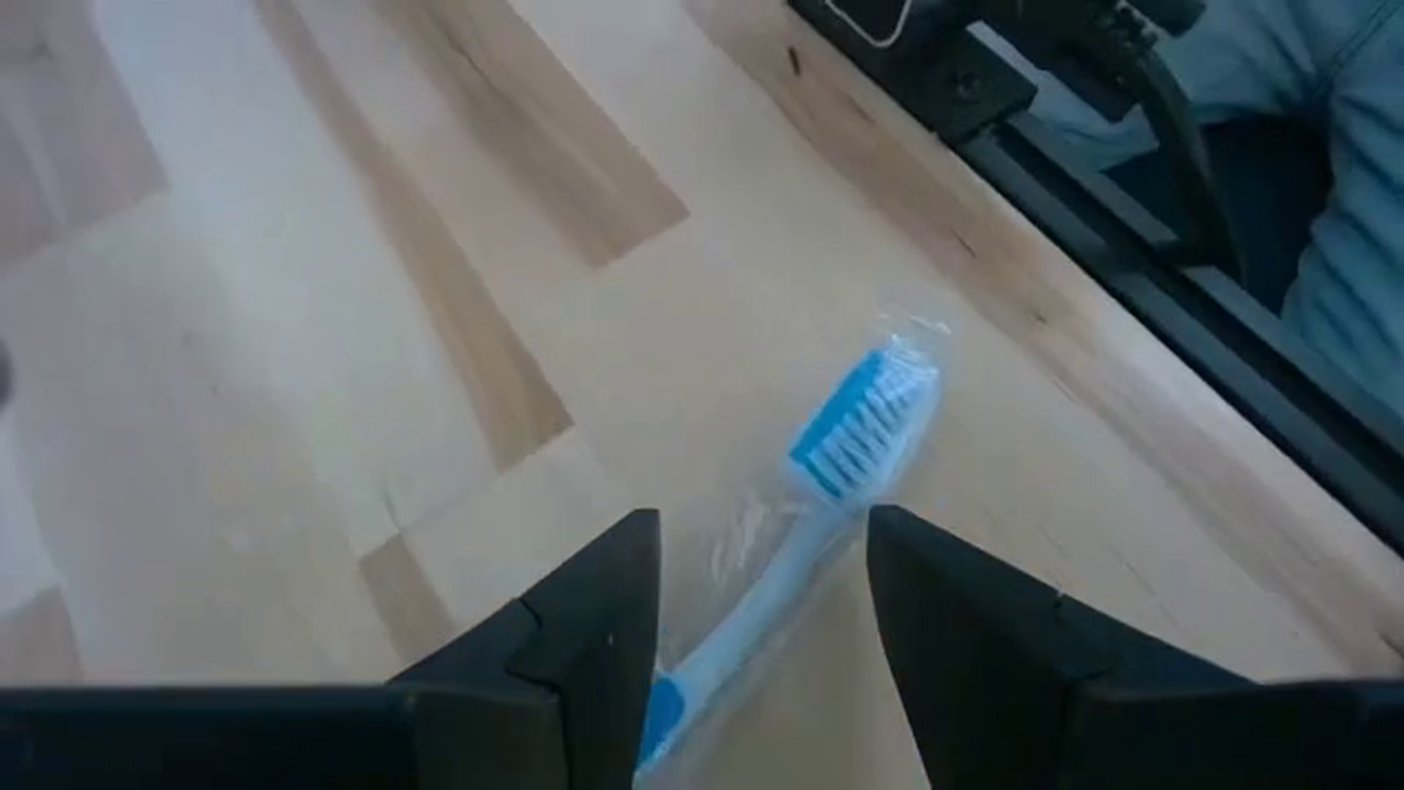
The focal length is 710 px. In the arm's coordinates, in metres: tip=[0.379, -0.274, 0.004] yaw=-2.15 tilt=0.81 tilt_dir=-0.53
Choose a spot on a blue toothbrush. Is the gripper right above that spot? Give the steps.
Blue toothbrush: at (845, 442)
Spot straight below the gripper: (770, 543)
Gap right in the picture: about 0.012 m
Gap up in the picture: about 0.014 m
Picture right, in the arm's axes = (cos(yaw), sin(yaw)) = (cos(-2.15), sin(-2.15)) = (-0.547, -0.837)
Picture up, in the arm's axes = (-sin(yaw), cos(yaw)) = (0.837, -0.547)
Move = gap right * picture right + gap up * picture up = 0.012 * (-0.547, -0.837) + 0.014 * (0.837, -0.547) = (0.005, -0.018) m
Target = tip + move = (0.379, -0.274) + (0.005, -0.018) = (0.384, -0.292) m
Distance to move = sqrt(0.005^2 + (-0.018)^2) = 0.019 m
Lined up (within 0.02 m)? 0.019 < 0.02, so yes
